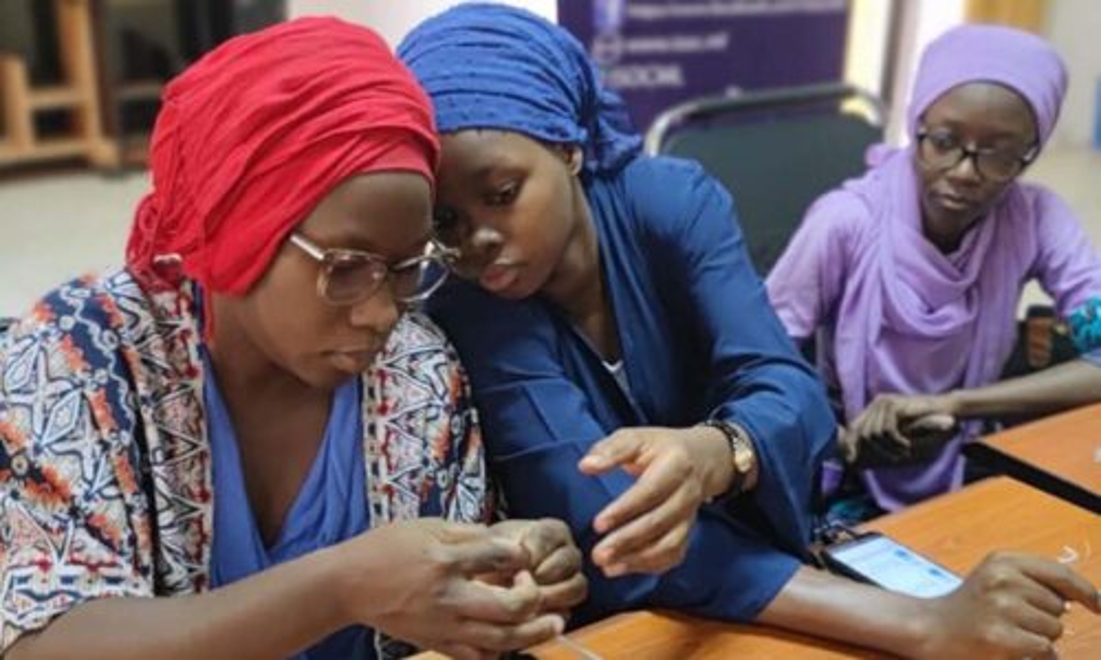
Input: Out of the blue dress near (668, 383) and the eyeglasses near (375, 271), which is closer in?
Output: eyeglasses
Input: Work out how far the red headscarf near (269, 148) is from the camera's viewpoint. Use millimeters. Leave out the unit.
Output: 1612
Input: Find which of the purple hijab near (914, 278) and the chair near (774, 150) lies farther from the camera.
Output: chair
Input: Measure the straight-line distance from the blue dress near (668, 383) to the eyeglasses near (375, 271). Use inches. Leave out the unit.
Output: 17.8
